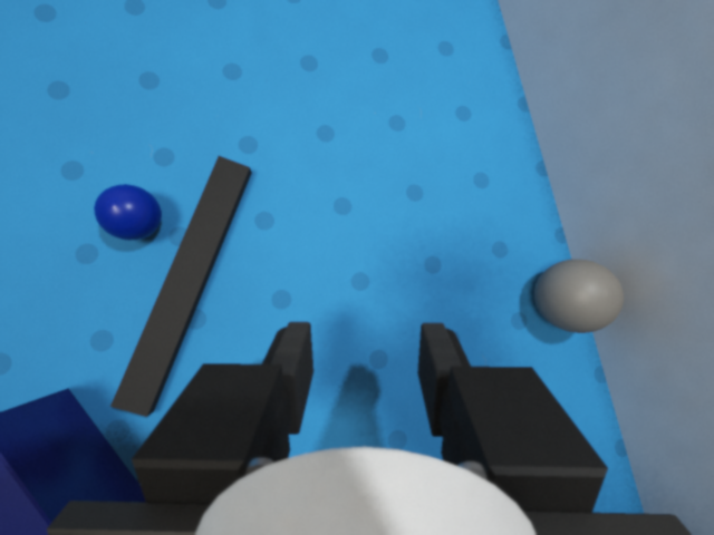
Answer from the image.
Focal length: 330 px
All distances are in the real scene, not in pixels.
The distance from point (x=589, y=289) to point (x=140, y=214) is 9.0 inches.
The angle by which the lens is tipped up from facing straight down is 11°.
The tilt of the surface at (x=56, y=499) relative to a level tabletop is 90°.
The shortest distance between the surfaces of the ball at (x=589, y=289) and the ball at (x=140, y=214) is 8.4 inches.
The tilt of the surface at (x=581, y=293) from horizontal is 36°.
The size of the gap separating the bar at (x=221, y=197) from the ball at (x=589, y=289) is 7.1 inches.
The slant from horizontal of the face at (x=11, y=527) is 0°.
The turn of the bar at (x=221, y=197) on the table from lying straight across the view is 71°.
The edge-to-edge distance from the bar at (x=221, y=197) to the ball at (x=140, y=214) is 0.5 inches.
